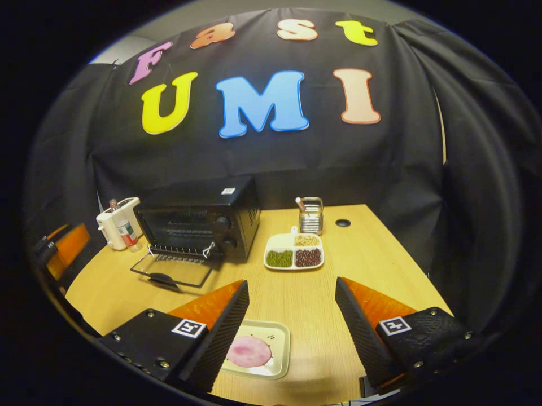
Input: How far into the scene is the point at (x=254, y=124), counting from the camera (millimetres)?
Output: Close to 561 mm.
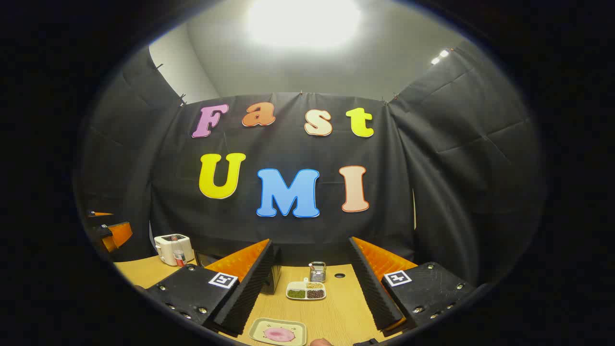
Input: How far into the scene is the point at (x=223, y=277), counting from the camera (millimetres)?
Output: Close to 64 mm.
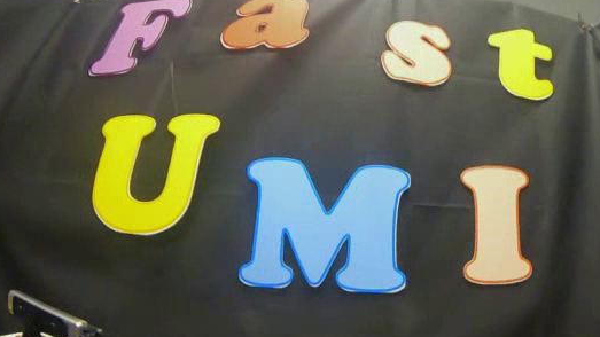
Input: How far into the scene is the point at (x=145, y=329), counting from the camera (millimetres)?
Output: Close to 648 mm.
